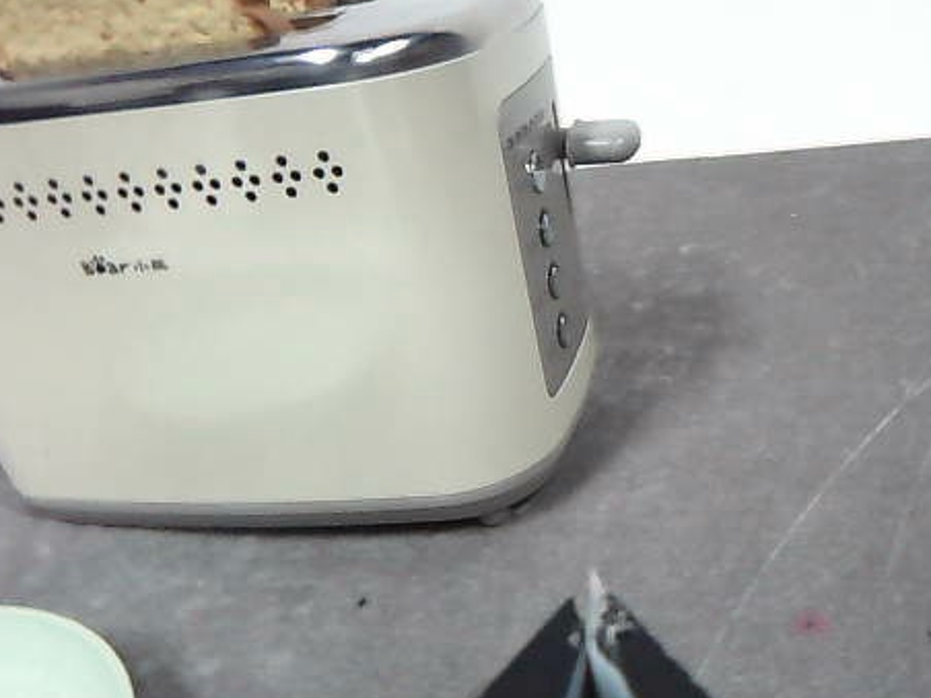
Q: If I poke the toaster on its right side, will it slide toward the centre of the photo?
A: No
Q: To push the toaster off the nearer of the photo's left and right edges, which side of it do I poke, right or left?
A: Right
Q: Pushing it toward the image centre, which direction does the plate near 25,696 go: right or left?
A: Right
